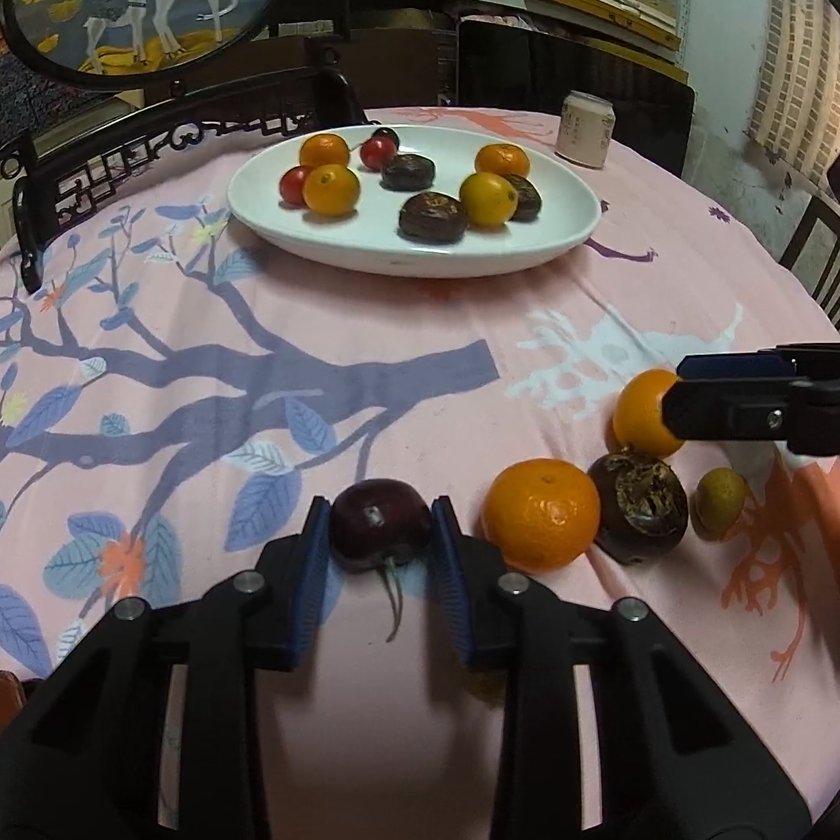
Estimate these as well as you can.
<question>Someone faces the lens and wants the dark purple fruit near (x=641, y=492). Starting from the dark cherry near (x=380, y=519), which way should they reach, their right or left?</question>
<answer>Left</answer>
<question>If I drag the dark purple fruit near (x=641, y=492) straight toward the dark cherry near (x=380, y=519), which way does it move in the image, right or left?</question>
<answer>Left</answer>
